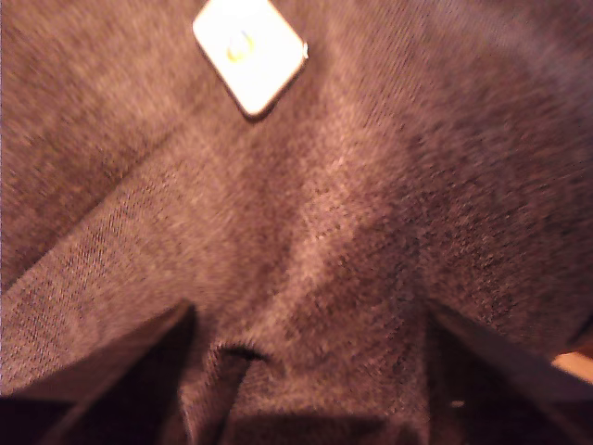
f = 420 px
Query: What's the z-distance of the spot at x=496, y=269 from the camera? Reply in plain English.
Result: Approximately 131 mm.
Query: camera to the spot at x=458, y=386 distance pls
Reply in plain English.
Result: That's 111 mm.
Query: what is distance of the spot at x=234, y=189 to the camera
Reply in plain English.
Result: Roughly 143 mm from the viewpoint.
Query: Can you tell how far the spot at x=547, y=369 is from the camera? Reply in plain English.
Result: It's roughly 89 mm from the lens.
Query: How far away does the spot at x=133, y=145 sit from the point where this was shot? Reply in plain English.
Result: The spot at x=133, y=145 sits about 154 mm away.
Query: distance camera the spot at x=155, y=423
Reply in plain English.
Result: Looks like 106 mm.
